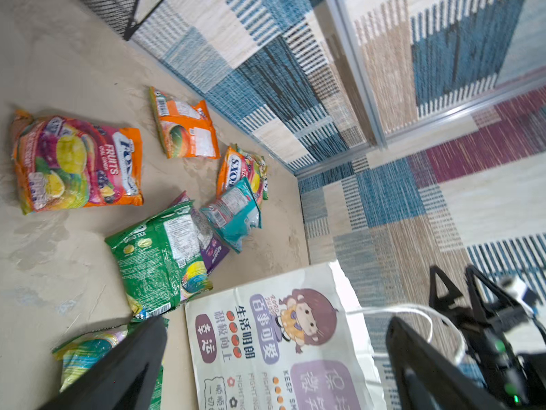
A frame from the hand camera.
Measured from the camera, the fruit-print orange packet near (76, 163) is 12 inches away.
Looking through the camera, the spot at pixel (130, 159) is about 15 inches away.
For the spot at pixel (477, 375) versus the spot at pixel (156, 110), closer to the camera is the spot at pixel (156, 110).
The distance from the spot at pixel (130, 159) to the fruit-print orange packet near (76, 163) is 3 inches.
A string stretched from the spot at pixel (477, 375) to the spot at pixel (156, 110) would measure 39 inches.
